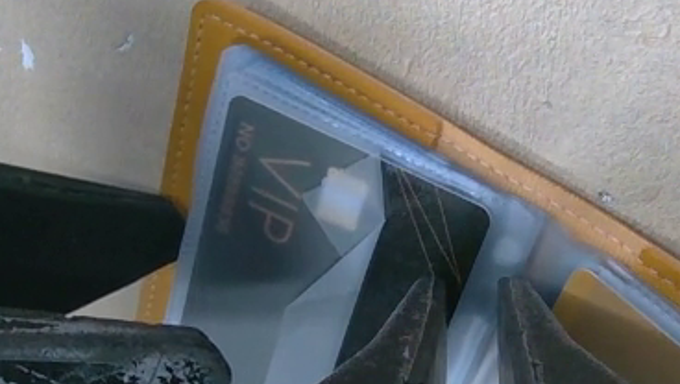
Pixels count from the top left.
* **the spot at pixel <540, 106> distance to camera (millimeters):** 137
* **nearer the camera, the spot at pixel <157, 34> or the spot at pixel <374, 362>:** spot at pixel <374, 362>
* **distance from camera to the spot at pixel <233, 95> (millimeters):** 170
* **foreground pick, the spot at pixel <427, 305> vs the spot at pixel <261, 106>:** spot at pixel <427, 305>
* **depth to the spot at pixel <374, 4> (millimeters):** 153
* **the spot at pixel <374, 4> distance from the spot at pixel <540, 106> (millimeters):** 38
